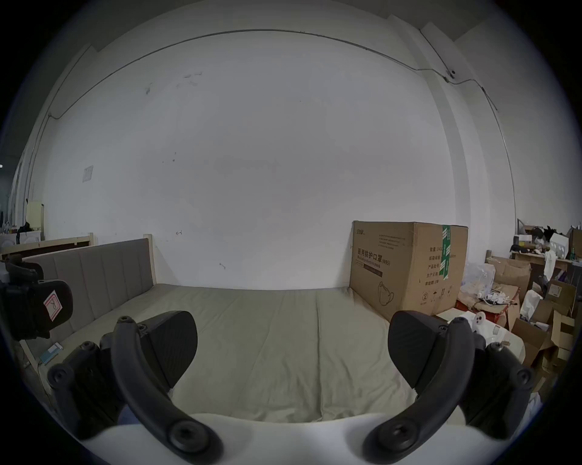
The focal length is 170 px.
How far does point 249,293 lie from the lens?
105.7 cm

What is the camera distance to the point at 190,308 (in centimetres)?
76.6

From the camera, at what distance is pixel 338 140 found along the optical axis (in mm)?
1140

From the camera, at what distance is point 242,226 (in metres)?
1.115

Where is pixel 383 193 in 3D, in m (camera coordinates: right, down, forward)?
(0.729, -0.306, 1.204)

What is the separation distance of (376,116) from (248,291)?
1745mm

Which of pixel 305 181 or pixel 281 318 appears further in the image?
pixel 305 181

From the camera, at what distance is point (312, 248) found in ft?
3.874

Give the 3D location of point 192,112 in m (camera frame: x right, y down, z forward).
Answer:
(-0.782, -0.958, 1.001)

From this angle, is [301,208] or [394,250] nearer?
[394,250]

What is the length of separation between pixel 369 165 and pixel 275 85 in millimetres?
1001

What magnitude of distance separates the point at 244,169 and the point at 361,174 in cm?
85.3

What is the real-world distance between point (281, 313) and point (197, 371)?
1.684ft

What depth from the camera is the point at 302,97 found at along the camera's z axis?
108.7 centimetres

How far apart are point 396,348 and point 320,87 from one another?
165.3 centimetres

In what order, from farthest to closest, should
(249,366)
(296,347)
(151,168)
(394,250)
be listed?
(151,168) → (394,250) → (296,347) → (249,366)

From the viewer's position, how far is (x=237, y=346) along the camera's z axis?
0.540 metres

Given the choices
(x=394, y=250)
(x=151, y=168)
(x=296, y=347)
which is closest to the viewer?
(x=296, y=347)

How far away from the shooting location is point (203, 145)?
104.0 centimetres

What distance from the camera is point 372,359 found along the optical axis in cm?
45.2

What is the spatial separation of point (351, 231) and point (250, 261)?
74.2cm

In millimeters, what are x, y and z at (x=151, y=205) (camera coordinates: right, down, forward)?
(-1057, -207, 1019)

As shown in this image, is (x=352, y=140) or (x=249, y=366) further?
(x=352, y=140)
